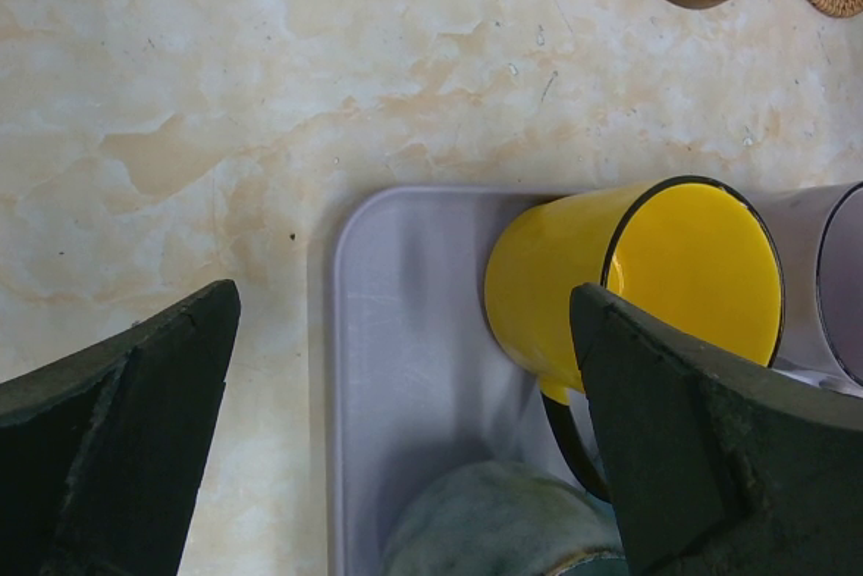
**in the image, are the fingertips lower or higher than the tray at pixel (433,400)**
higher

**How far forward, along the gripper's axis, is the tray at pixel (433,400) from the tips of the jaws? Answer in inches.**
roughly 0.8 in

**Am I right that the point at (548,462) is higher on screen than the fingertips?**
no

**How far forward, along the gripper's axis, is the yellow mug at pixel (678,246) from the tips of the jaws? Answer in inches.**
roughly 2.8 in

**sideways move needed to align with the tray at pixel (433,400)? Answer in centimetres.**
right by 1.3 cm

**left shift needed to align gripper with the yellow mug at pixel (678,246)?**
no

